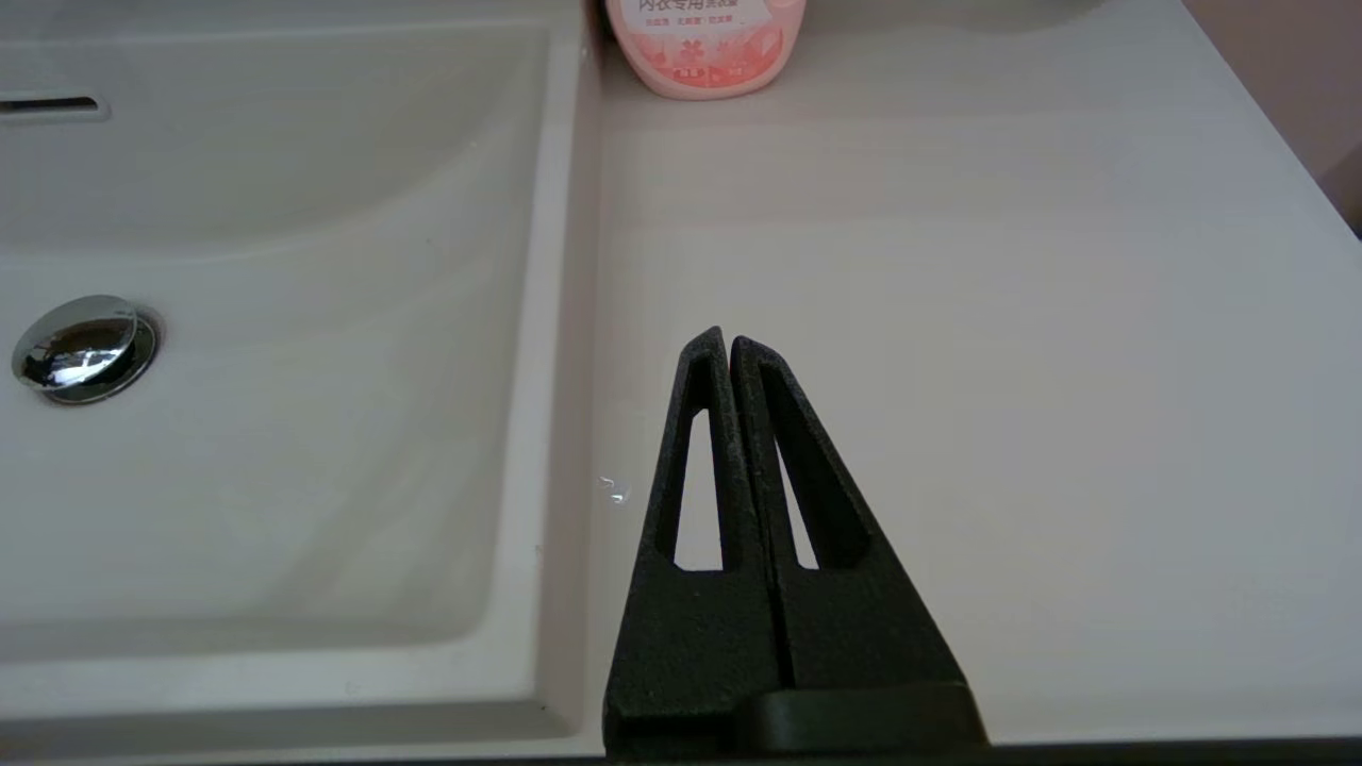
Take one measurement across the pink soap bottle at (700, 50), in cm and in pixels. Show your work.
Actual size: about 7.4 cm
Edge pixels: (621, 50), (792, 50)
Size in pixels = 792 - 621 = 171 px
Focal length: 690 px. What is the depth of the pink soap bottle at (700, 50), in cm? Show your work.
Distance = focal length * actual size / size in pixels = 690 * 7.4 / 171 = 29.9 cm
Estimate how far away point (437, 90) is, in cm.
29.1
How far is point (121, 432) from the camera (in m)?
0.278
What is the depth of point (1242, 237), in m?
0.275
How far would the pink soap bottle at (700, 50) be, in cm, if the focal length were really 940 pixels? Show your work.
Distance = focal length * actual size / size in pixels = 940 * 7.4 / 171 = 40.7 cm
